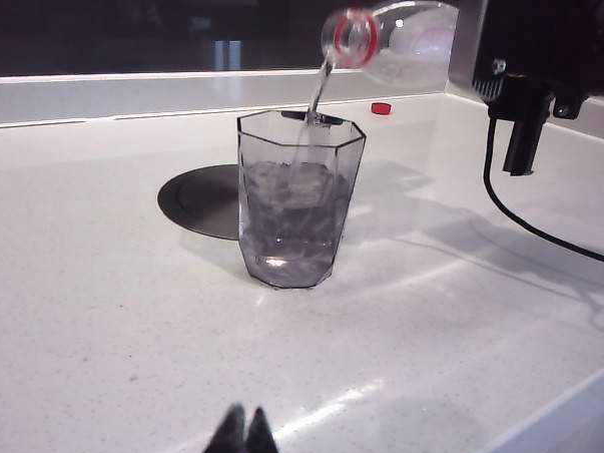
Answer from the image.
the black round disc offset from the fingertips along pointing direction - 12 in
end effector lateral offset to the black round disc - left by 3 in
